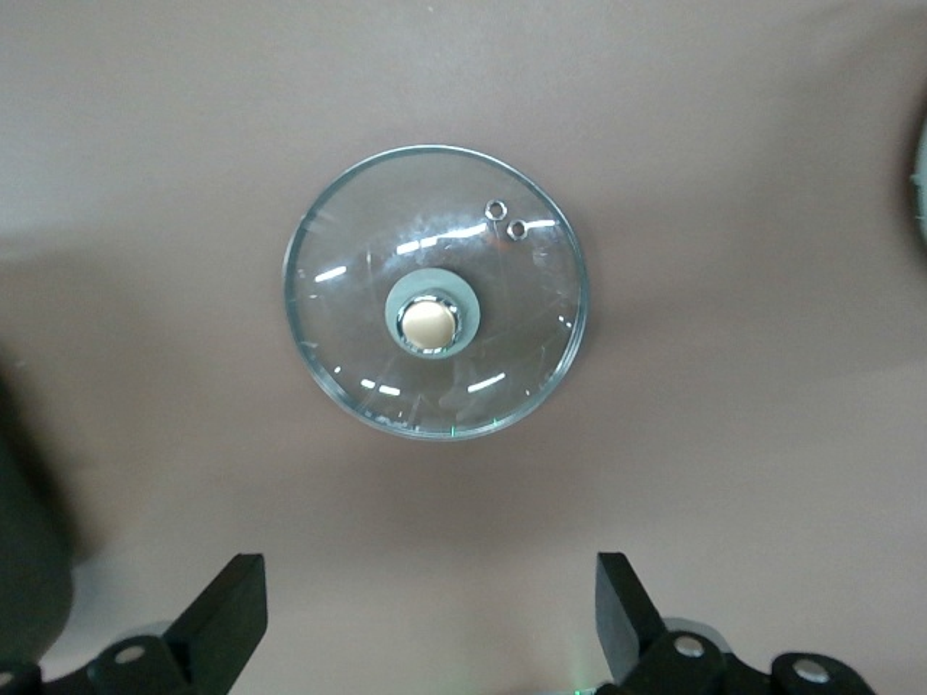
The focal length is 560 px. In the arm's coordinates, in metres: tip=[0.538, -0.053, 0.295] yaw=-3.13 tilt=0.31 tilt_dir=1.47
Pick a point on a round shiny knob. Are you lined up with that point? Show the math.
Round shiny knob: at (426, 322)
Where the gripper would land: (466, 296)
Offset right in the picture ≈ -0.027 m
Offset up in the picture ≈ -0.009 m
Picture right, in the arm's axes = (cos(yaw), sin(yaw)) = (cos(-3.13), sin(-3.13)) = (-1.000, -0.012)
Picture up, in the arm's axes = (-sin(yaw), cos(yaw)) = (0.012, -1.000)
Move = offset right × picture right + offset up × picture up = -0.027 × (-1.000, -0.012) + (-0.009) × (0.012, -1.000) = (0.027, 0.009) m
Goal = tip + move = (0.538, -0.053) + (0.027, 0.009) = (0.565, -0.044) m
Distance to move = √(0.027² + 0.009²) = 0.028 m
Lined up (within 0.02 m)? 0.028 ≥ 0.02, so no
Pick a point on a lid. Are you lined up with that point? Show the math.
Lid: at (436, 285)
Where the gripper would land: (466, 296)
Offset right in the picture ≈ -0.022 m
Offset up in the picture ≈ 0.009 m
Picture right, in the arm's axes = (cos(yaw), sin(yaw)) = (cos(-3.13), sin(-3.13)) = (-1.000, -0.012)
Picture up, in the arm's axes = (-sin(yaw), cos(yaw)) = (0.012, -1.000)
Move = offset right × picture right + offset up × picture up = -0.022 × (-1.000, -0.012) + 0.009 × (0.012, -1.000) = (0.022, -0.009) m
Goal = tip + move = (0.538, -0.053) + (0.022, -0.009) = (0.560, -0.062) m
Distance to move = √(0.022² + (-0.009)²) = 0.024 m
Lined up (within 0.02 m)? 0.024 ≥ 0.02, so no
